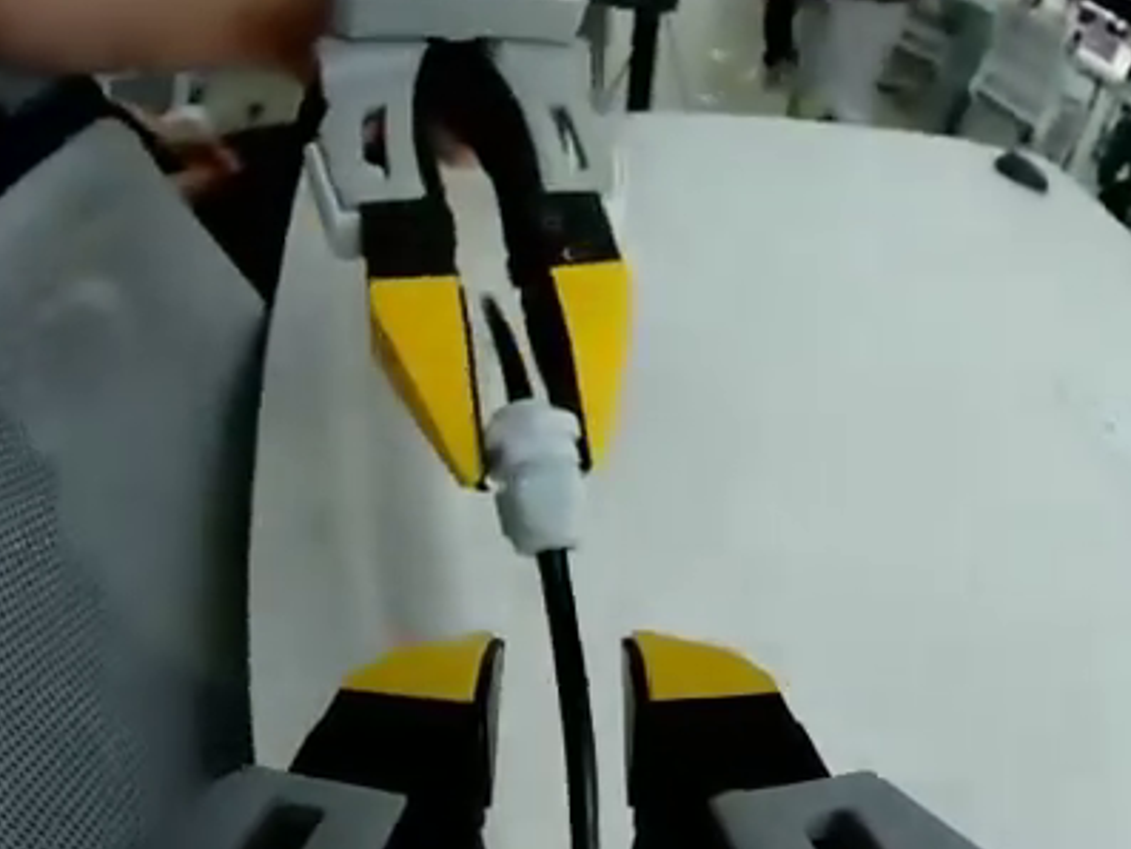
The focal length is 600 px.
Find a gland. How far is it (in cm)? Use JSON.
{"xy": [534, 471], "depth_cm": 12.0}
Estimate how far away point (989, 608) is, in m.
0.228
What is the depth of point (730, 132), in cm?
61.1
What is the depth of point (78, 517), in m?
0.183
